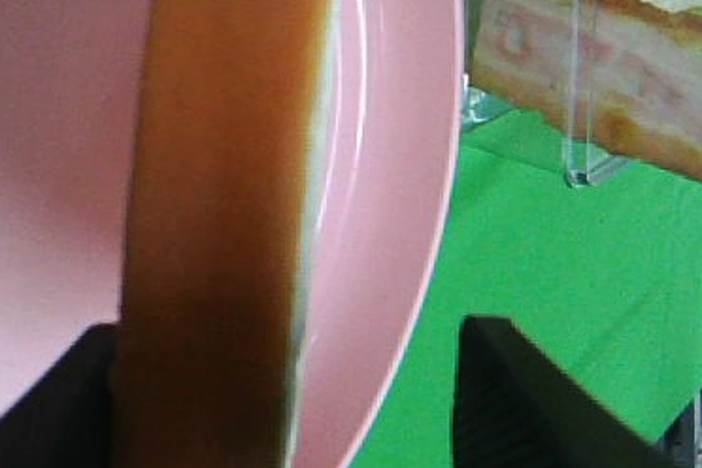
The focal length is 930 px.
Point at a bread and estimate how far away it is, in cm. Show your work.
Position in the image: (240, 51)
Edge pixels: (128, 208), (314, 229)
Span in pixels = sqrt((314 - 128)**2 + (229 - 208)**2) = 187 px
Actual span ~ 1.9 cm
Distance = focal length * actual span / span in pixels = 930 * 1.9 / 187 = 9.4 cm
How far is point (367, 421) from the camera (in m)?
0.238
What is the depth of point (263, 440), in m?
0.097
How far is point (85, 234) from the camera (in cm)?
19.5
